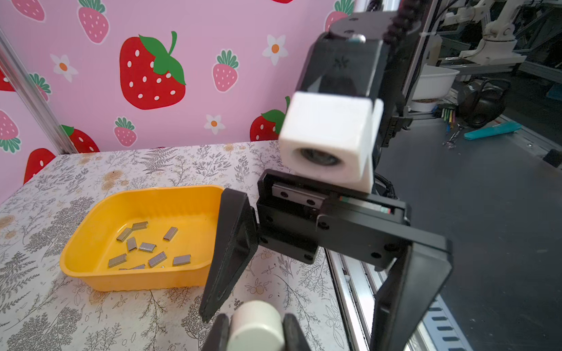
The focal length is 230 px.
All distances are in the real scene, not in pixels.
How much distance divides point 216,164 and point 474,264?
51.8cm

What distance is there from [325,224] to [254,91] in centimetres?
55.9

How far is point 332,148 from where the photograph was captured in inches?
3.38

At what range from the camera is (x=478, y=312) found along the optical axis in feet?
1.01

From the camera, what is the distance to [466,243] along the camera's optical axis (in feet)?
1.28

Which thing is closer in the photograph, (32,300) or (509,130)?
(32,300)

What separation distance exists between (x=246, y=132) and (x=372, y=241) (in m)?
0.61

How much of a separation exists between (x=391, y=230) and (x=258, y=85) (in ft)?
1.89

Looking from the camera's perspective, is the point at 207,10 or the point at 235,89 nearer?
the point at 207,10

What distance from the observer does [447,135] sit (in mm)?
647

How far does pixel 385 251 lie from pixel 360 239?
0.02 meters

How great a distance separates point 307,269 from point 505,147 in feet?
1.90

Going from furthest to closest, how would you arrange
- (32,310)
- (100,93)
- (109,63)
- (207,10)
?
(100,93) → (109,63) → (207,10) → (32,310)

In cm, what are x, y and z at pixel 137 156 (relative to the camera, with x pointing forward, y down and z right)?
(60.2, -4.8, -40.2)

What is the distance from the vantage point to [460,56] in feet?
3.47

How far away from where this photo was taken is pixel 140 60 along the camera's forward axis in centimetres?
56.7

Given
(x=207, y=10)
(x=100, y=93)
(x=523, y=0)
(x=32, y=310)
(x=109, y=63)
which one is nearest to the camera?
(x=32, y=310)

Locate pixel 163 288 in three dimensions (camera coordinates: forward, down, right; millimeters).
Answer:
(318, 162, -180)

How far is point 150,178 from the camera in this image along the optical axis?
527 millimetres

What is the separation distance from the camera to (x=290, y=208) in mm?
174

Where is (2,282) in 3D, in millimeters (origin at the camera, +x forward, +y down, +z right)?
(316, 164, -463)

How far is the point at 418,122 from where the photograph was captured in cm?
70.8

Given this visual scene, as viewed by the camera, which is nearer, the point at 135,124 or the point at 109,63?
the point at 109,63
